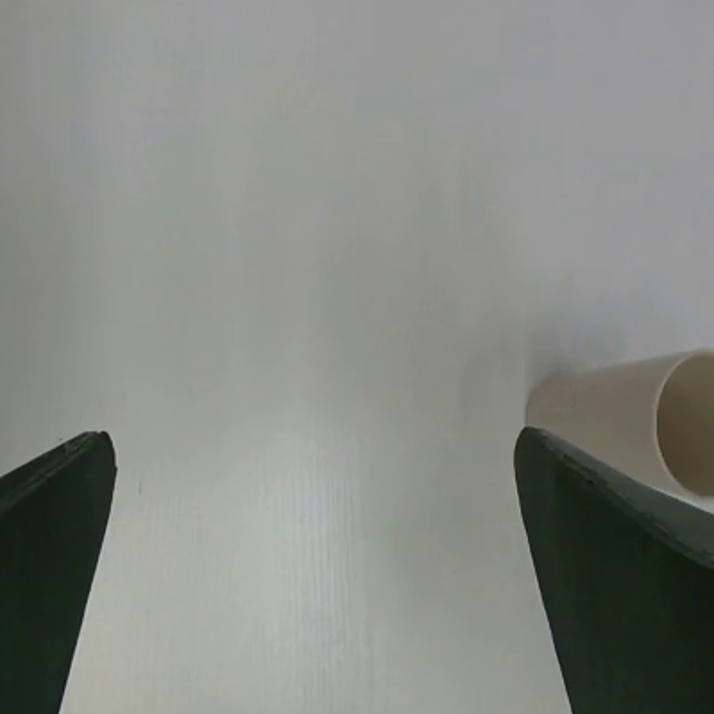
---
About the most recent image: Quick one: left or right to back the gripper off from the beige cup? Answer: left
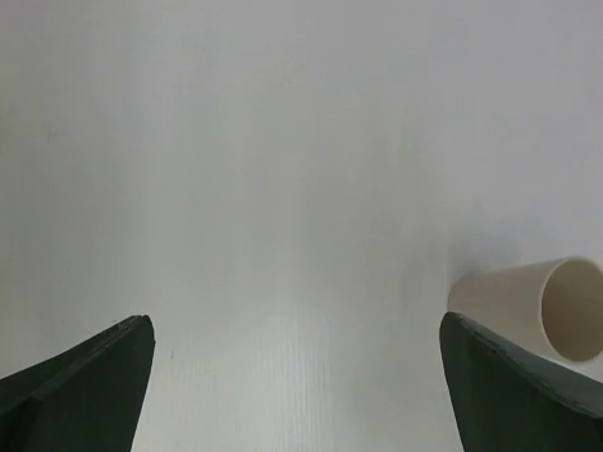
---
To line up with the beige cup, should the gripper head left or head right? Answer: right
